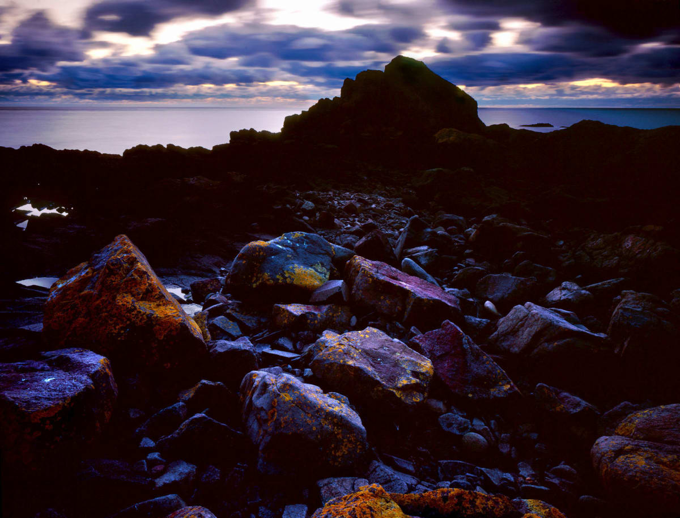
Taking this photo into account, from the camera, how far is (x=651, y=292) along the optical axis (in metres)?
6.02

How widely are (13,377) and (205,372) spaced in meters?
1.48

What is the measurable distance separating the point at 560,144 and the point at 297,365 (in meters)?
20.4

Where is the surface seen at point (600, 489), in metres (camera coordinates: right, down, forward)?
(2.26, 2.00, 2.89)

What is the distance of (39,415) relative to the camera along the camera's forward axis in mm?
2189

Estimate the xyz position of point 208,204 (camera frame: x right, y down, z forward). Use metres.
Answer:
(-4.13, -1.70, 10.49)

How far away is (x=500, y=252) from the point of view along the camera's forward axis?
840cm

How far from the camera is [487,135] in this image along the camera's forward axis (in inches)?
948

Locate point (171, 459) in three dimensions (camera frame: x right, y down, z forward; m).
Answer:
(-1.32, 1.57, 2.61)

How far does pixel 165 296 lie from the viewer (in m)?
3.69

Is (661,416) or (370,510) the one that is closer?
(370,510)

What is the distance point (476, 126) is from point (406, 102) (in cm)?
585

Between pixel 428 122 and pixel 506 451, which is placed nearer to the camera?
pixel 506 451

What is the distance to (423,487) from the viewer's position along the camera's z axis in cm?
279

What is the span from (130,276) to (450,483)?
372 centimetres

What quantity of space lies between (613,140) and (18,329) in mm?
21983

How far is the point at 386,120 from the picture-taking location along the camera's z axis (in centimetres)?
2609

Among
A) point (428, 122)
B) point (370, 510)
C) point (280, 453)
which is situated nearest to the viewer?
point (370, 510)

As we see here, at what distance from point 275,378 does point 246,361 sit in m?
0.82

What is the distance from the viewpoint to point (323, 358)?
3.63 meters

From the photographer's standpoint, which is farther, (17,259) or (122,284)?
(17,259)

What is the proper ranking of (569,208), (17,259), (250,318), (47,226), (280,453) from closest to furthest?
(280,453) < (250,318) < (17,259) < (47,226) < (569,208)

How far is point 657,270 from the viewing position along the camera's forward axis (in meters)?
6.20
